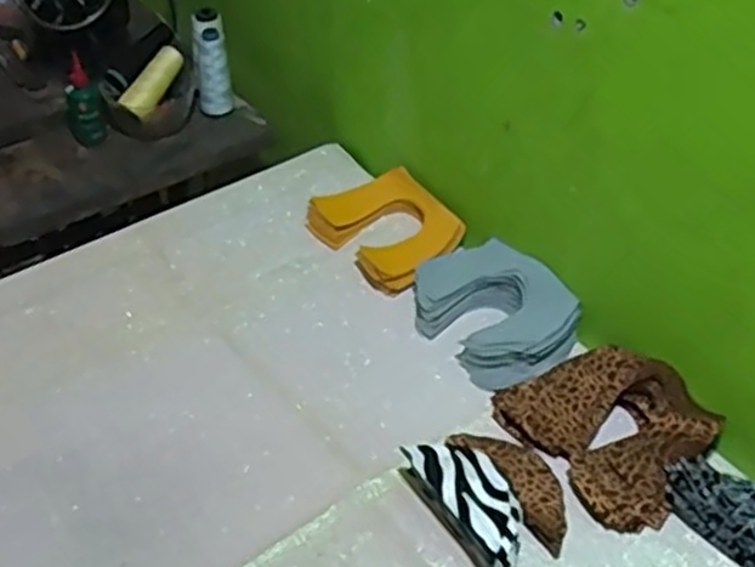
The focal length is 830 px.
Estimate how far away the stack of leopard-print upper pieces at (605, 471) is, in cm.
72.6
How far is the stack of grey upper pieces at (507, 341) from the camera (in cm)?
82.4
